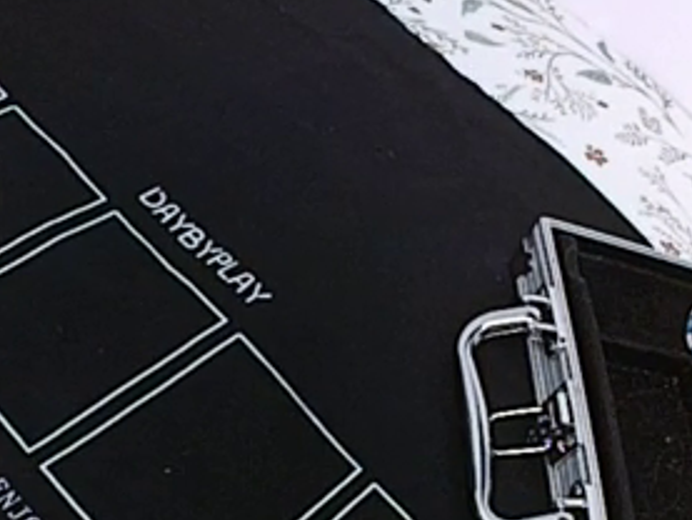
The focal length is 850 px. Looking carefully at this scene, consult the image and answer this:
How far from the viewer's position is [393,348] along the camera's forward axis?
34.8 centimetres

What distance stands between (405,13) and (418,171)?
152 mm

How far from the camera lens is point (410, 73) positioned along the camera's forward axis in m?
0.480

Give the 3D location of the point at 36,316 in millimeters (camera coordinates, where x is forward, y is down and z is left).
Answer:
(298, 19, 114)

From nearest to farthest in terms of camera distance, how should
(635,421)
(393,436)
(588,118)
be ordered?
(393,436)
(635,421)
(588,118)

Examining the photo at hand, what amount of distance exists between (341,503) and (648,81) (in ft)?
1.439

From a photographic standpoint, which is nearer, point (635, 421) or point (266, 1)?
point (635, 421)

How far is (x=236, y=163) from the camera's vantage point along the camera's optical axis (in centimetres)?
38.5

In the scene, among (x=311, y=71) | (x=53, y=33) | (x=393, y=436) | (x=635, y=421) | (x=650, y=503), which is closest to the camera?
(x=393, y=436)

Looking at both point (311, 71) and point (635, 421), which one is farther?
point (311, 71)

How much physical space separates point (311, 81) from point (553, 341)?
0.621 feet

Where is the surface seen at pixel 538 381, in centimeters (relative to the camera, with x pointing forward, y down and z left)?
(35.6, 5.0, -8.3)

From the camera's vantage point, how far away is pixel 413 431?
0.325m

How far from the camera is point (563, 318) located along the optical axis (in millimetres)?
355

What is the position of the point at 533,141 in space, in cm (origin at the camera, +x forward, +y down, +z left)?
(48.2, -6.9, -10.8)

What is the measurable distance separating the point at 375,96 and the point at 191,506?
258 mm

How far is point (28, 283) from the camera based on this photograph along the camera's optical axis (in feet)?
1.003

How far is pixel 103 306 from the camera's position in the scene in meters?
0.312

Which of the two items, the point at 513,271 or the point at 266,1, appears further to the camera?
the point at 266,1

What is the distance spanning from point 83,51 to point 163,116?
5.8 cm

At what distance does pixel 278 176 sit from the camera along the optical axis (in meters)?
0.388

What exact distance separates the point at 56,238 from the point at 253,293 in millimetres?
82

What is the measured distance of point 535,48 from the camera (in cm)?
56.1
